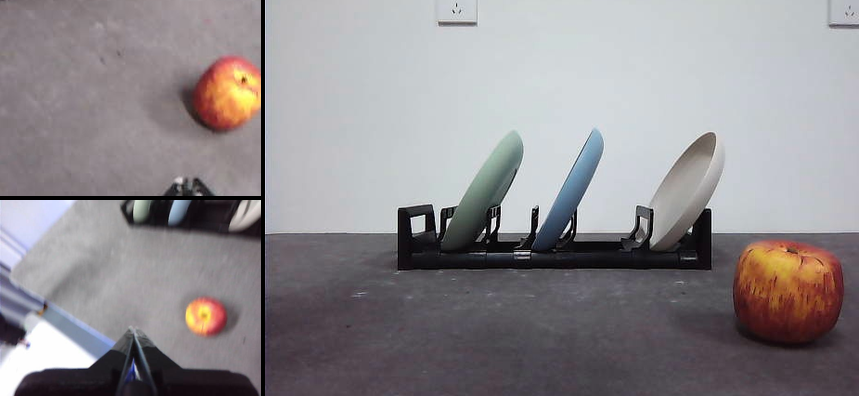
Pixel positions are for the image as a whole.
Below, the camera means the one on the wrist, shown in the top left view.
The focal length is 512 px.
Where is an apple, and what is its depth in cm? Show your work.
Pixel: (229, 94)
Opposite edges: (201, 122), (255, 68)
Size in the image = √((255 − 201)² + (122 − 68)²) = 76 px
Physical size ≈ 8.1 cm
Depth = focal length × physical size ÷ size in the image = 512 × 8.1 ÷ 76 = 54.6 cm
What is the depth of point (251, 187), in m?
0.514
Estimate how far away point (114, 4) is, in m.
0.633
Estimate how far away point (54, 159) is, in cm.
44.5
